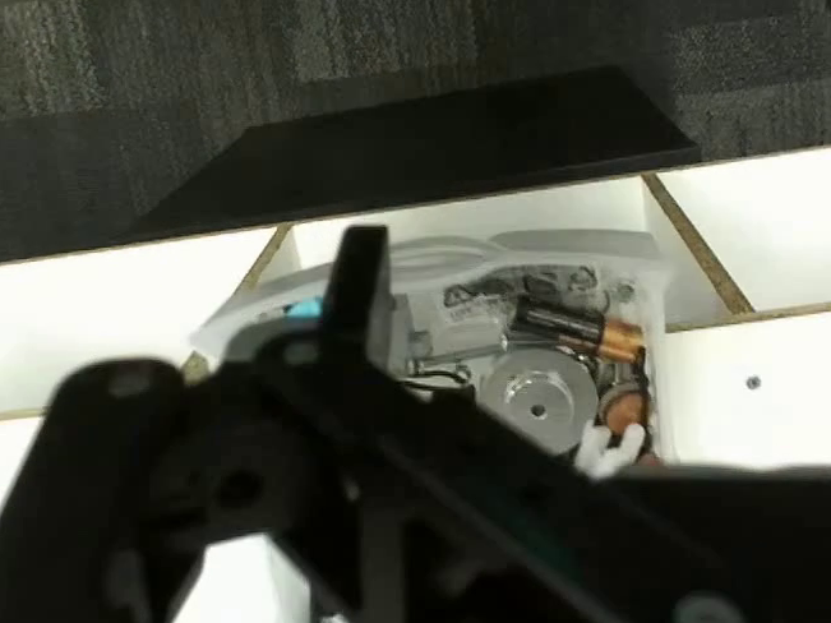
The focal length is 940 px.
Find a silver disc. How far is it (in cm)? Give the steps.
Location: (536, 392)
Edge pixels: (498, 364), (588, 424)
Size in pixels = √((588 − 498)² + (424 − 364)²) = 108 px
Actual size ≈ 4.1 cm
Distance = focal length × actual size / size in pixels = 940 × 4.1 / 108 = 35.7 cm
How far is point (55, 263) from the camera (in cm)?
78.8
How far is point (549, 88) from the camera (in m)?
1.158
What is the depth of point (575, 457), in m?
0.354
